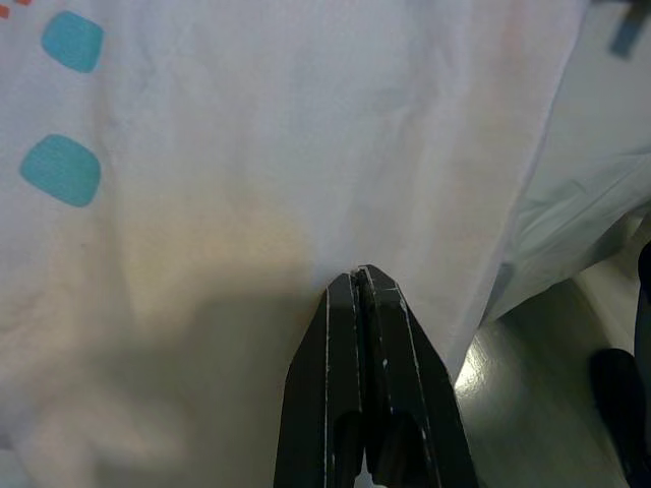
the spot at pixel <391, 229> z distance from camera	114 mm.
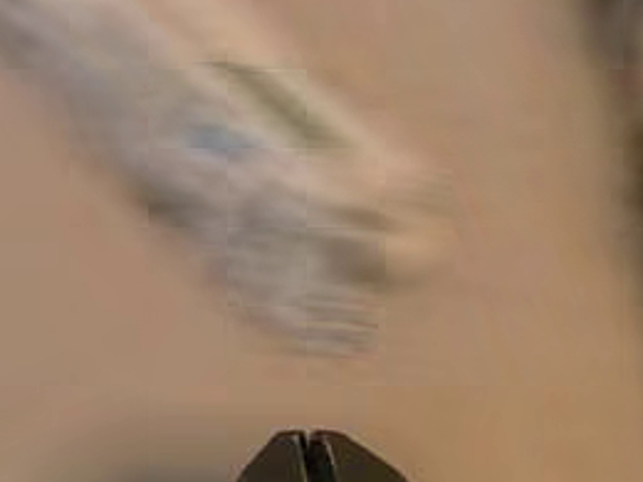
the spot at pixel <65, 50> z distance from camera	185 mm.
